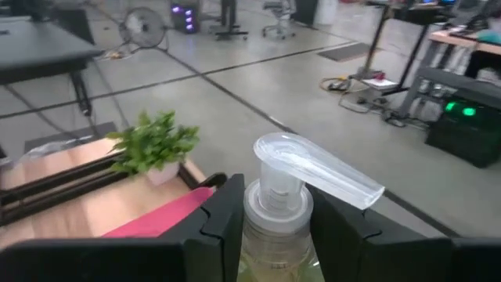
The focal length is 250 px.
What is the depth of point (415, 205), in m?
1.59
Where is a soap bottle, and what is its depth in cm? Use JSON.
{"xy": [279, 258], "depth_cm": 9.0}
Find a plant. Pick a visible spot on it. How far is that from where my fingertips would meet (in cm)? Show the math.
Where the fingertips would meet: at (274, 186), depth ≈ 10.9 cm
Plant: at (155, 144), depth ≈ 46.8 cm
Forward = object depth − fingertip depth = 46.8 − 10.9 = 35.9 cm
Right of the fingertips ≈ -18.6 cm
Down from the fingertips ≈ -1.7 cm
Straight-line distance = √(forward² + right² + down²) = √(35.9² + (-18.6)² + (-1.7)²) = 40.5 cm
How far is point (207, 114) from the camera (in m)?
2.43
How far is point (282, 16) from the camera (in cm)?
496.9
